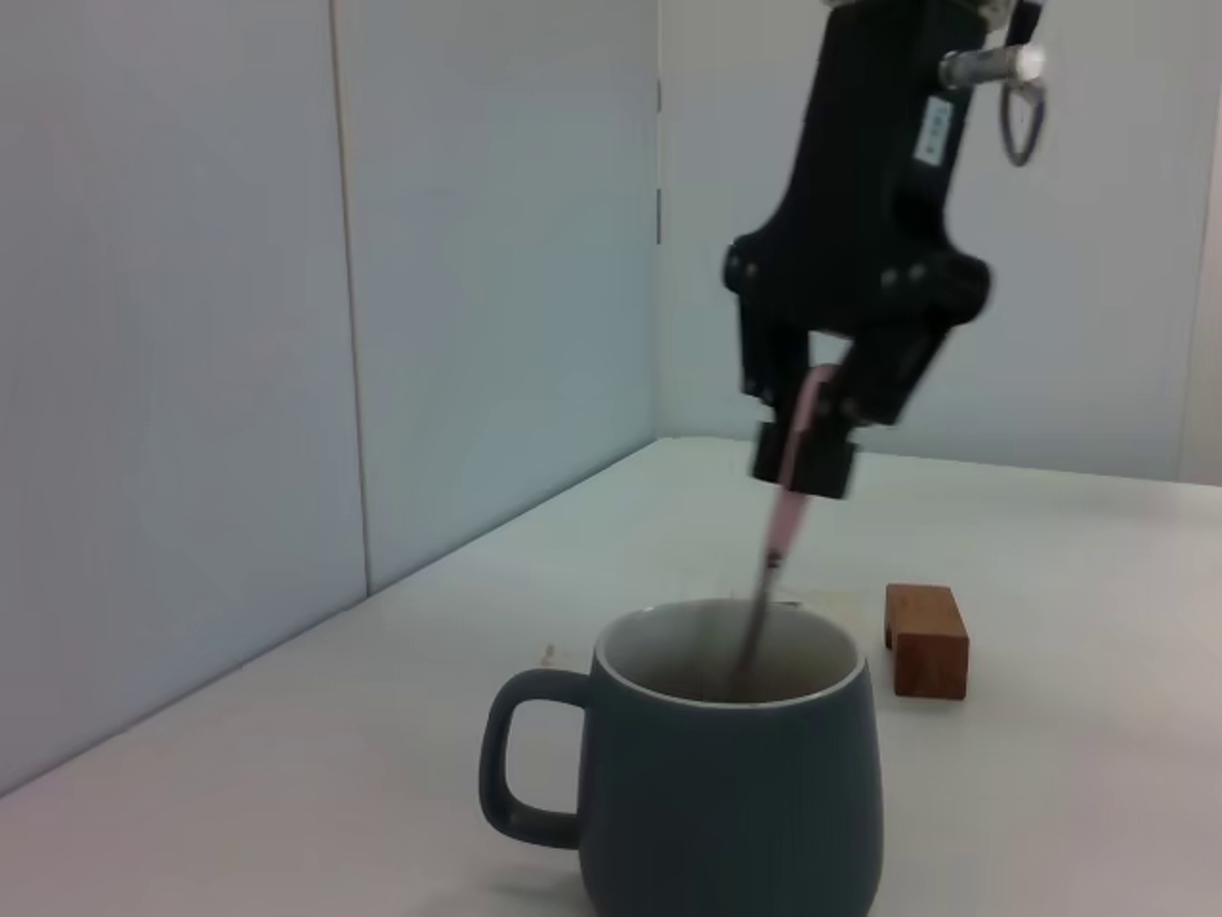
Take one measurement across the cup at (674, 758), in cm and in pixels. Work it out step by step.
Actual span ≈ 12.3 cm
Edge pixels: (480, 758), (879, 758)
Span in pixels = 879 - 480 = 399 px
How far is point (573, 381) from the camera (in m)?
0.842
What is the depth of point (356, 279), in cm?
60.7
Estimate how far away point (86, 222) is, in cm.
45.4
